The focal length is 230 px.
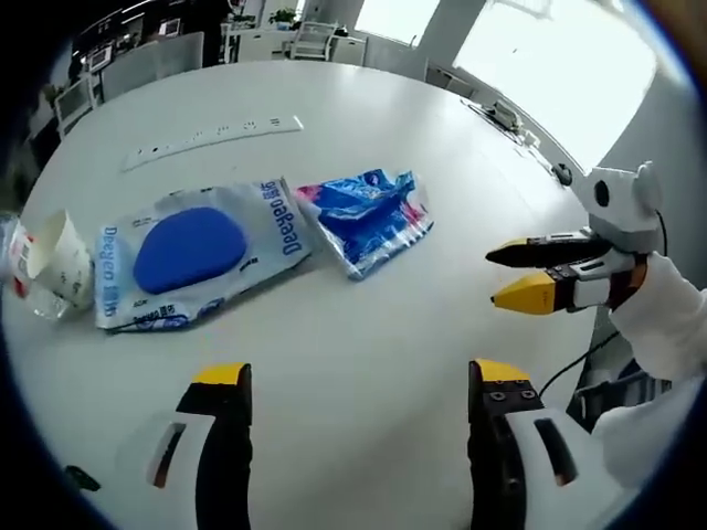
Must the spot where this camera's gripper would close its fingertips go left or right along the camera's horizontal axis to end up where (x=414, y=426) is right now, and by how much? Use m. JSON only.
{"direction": "right", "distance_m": 0.046}

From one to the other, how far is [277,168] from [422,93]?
76.7 cm

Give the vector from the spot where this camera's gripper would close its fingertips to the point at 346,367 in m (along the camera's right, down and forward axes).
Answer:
(-0.008, 0.027, 0.037)

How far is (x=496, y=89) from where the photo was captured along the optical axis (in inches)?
57.74

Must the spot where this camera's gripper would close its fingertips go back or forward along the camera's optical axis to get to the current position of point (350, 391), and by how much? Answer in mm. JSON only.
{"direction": "forward", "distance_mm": 28}

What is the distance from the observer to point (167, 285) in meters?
0.135

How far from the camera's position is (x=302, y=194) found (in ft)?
0.705

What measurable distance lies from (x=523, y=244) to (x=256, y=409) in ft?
0.868

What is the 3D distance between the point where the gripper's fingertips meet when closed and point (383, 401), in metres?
0.066

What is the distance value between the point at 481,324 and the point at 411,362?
0.318ft

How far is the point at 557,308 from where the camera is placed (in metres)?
0.119

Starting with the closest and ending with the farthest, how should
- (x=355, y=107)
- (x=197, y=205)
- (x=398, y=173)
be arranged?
(x=197, y=205) → (x=398, y=173) → (x=355, y=107)

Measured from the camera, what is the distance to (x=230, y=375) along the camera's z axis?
0.266ft

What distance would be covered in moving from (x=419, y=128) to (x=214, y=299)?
19.48 inches

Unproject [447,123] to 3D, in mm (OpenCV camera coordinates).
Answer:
(250, -397, 545)

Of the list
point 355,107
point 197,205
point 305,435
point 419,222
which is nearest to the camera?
point 305,435

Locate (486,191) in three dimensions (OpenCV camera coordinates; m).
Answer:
(0.239, -0.134, 0.380)

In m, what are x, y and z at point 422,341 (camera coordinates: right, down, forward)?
(0.054, 0.069, 0.190)

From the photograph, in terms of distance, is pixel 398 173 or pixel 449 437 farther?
pixel 398 173

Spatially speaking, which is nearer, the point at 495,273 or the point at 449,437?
the point at 449,437

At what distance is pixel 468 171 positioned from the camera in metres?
0.400

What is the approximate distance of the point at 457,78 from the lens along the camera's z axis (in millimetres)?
1467

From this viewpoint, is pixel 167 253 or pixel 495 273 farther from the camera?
pixel 495 273

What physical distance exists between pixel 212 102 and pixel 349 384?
51.3cm

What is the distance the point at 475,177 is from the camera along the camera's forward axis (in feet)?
1.306

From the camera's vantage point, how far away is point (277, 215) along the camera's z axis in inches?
7.51

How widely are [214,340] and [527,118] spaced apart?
95.57 inches
